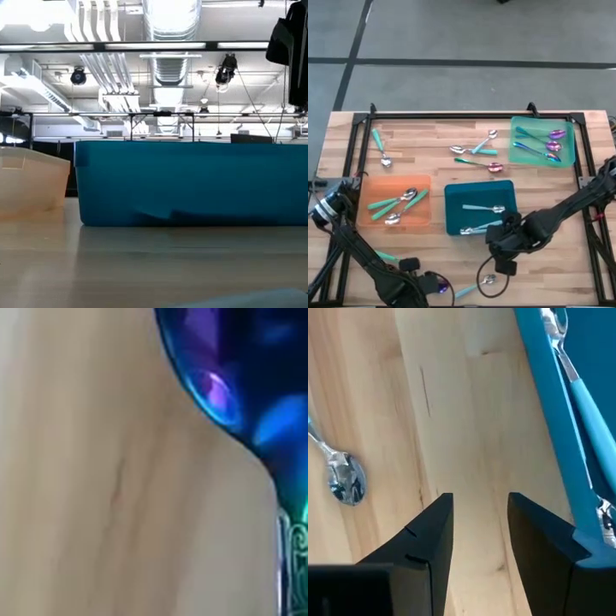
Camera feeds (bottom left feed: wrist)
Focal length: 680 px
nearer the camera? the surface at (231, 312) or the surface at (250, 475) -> surface at (231, 312)
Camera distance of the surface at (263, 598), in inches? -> 4.5
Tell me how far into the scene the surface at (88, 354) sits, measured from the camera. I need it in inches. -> 4.4
